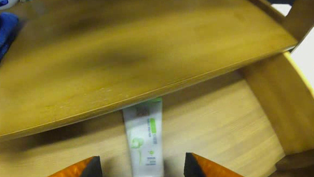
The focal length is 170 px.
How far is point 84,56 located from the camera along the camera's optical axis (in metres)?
0.154

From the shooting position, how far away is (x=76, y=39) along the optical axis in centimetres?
16.9

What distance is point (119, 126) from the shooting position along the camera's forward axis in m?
0.221

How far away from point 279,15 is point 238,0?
77mm

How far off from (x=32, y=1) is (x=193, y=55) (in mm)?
346

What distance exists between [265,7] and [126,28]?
0.758ft

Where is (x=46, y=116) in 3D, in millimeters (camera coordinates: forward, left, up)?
(117, 88, -26)

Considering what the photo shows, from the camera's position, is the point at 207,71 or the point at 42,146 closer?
the point at 207,71

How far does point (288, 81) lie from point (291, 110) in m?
0.048

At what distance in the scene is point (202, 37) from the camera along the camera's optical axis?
0.171 meters

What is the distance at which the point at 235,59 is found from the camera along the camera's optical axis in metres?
0.155

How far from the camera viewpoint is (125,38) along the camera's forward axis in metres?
0.168

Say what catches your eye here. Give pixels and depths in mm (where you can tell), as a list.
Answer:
- drawer (225,121)
- counter (128,45): 162 mm

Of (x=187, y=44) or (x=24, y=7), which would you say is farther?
(x=24, y=7)

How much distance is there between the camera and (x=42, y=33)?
17.8 centimetres

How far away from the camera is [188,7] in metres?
0.208

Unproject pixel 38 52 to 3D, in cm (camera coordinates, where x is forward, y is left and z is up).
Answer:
(15.8, 13.2, 4.6)

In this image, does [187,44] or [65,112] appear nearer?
[65,112]
